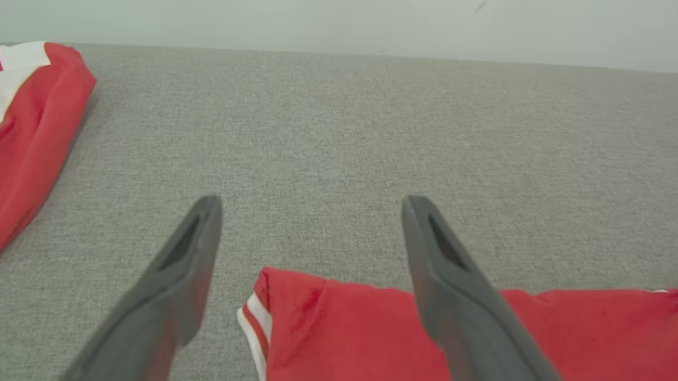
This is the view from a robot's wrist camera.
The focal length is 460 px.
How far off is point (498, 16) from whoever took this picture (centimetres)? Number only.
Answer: 60.5
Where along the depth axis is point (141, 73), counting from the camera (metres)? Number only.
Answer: 0.344
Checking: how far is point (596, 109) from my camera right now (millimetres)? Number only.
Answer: 387
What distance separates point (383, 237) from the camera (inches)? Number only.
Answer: 9.7
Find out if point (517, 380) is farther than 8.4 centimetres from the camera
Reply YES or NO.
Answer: NO.
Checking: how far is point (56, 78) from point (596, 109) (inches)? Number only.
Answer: 16.2
